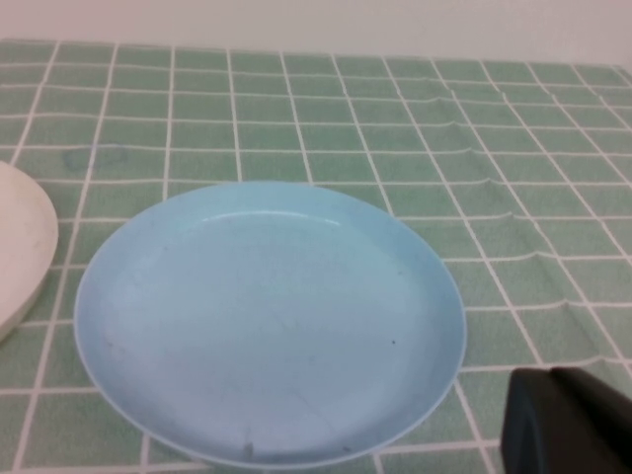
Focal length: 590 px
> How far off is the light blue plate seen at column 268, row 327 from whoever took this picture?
I'd say 30.0cm.
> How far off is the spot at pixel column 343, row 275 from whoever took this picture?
I'd say 33.3cm.
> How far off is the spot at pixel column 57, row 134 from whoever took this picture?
I'd say 39.5cm.
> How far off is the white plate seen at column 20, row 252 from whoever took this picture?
I'd say 31.2cm.
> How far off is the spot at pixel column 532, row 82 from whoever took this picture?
I'd say 54.5cm.
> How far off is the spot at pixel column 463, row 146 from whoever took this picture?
I'd say 45.2cm.
